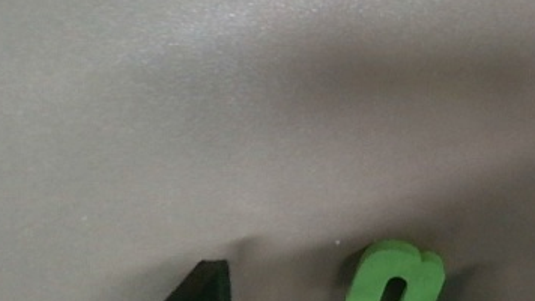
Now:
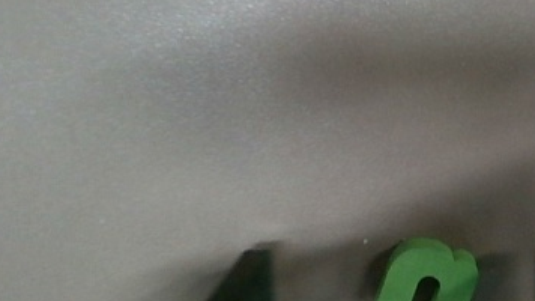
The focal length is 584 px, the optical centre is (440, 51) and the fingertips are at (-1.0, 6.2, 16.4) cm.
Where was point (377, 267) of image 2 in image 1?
[348, 267]
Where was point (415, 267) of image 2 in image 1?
[384, 268]
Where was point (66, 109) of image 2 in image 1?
[53, 110]
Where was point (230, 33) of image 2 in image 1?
[212, 41]
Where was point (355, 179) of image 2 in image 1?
[329, 183]
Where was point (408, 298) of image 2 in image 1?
[376, 298]
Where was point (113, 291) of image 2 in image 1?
[92, 286]
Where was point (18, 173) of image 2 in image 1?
[5, 171]
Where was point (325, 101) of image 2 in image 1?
[301, 107]
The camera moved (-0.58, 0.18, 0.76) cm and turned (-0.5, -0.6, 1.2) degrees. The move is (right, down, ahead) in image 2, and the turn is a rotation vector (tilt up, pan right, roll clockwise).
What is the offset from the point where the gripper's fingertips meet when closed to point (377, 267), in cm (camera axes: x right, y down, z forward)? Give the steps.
In image 1: (348, 267)
Lens distortion: small
With the camera's turn undone = (348, 267) rotated by (0.5, 0.6, -1.2) degrees = (359, 263)
Disparity in x = 359 − 377 = -18 px
Pixels from centre = 359 − 440 = -81 px
Depth = (focal length × move right − pixels from centre × move ahead) / disparity = (584 × (-0.58) − (-81) × 0.76) / (-18) = (-338.72 − (-61.56)) / (-18) = -277.16 / (-18) = 15.4 cm
Right of the camera = (x − centre x) × depth / focal length = (377 − 440) × 15.4 / 584 = -1.7 cm
Down from the camera = (y − centre y) × depth / focal length = (267 − 51) × 15.4 / 584 = 5.7 cm
From the fingertips = (right, down, depth) − fingertips = (-1.7, 5.7, 15.4) − (-1.0, 6.2, 16.4) = (-0.7, -0.5, -1.0) cm
Is that point where the fingertips would close? yes
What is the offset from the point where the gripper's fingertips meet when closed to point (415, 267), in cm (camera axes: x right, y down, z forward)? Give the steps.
In image 1: (384, 268)
Lens distortion: small
With the camera's turn undone = (384, 268) rotated by (0.5, 0.6, -1.2) degrees = (395, 263)
Disparity in x = 395 − 415 = -20 px
Pixels from centre = 395 − 440 = -45 px
Depth = (focal length × move right − pixels from centre × move ahead) / disparity = (584 × (-0.58) − (-45) × 0.76) / (-20) = (-338.72 − (-34.2)) / (-20) = -304.52 / (-20) = 15.2 cm
Right of the camera = (x − centre x) × depth / focal length = (415 − 440) × 15.2 / 584 = -0.7 cm
Down from the camera = (y − centre y) × depth / focal length = (267 − 51) × 15.2 / 584 = 5.6 cm
From the fingertips = (right, down, depth) − fingertips = (-0.7, 5.6, 15.2) − (-1.0, 6.2, 16.4) = (0.3, -0.6, -1.2) cm
Is that point where the fingertips would close? yes
